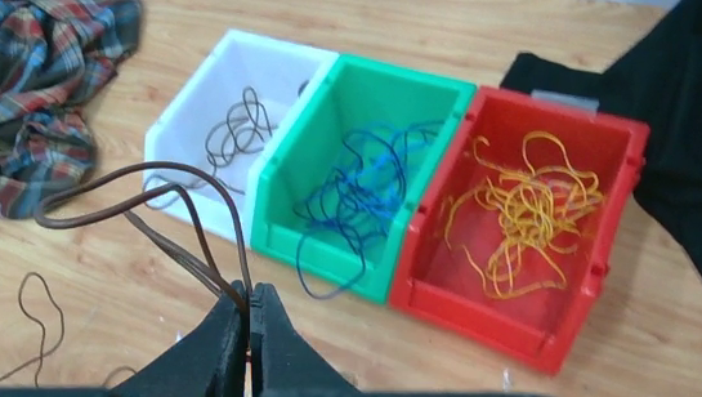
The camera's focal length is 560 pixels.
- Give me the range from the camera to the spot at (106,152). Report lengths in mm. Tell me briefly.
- The range from the camera to the spot at (106,152) is 569 millimetres.
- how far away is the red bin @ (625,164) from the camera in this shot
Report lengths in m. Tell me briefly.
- The range from the camera to the red bin @ (625,164) is 0.397 metres.
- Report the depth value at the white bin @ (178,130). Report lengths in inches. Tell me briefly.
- The distance between the lens and the white bin @ (178,130) is 19.2 inches.
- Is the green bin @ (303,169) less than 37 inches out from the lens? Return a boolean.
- true
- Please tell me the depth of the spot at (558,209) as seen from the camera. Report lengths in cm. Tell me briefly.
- From the lens, the spot at (558,209) is about 44.3 centimetres away.
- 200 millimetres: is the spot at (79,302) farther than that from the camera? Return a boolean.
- true
